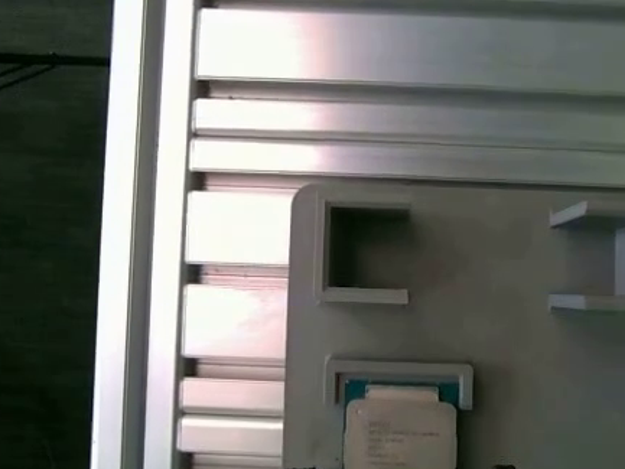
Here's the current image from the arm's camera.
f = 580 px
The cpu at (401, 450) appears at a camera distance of 213 mm.
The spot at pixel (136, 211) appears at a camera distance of 256 mm.
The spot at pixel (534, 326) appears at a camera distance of 226 mm.
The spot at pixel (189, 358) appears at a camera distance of 249 mm.
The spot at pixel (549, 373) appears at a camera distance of 224 mm.
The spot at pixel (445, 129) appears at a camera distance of 245 mm.
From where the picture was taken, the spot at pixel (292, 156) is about 250 mm away.
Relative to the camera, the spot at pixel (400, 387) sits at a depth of 218 mm.
